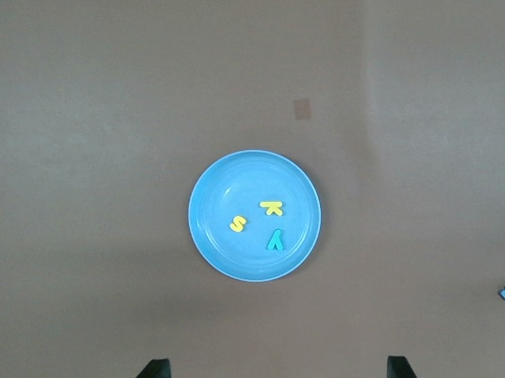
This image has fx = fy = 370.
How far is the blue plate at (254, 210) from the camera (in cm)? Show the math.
Physical size ~ 19.9 cm
Edge pixels: (254, 150), (254, 281)
Size in the image = 281 - 150 = 131 px
Distance from the camera = focal length * physical size / size in the image = 370 * 19.9 / 131 = 56.2 cm
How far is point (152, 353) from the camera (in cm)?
60.1
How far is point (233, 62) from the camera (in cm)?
54.2
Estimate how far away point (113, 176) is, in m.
0.563
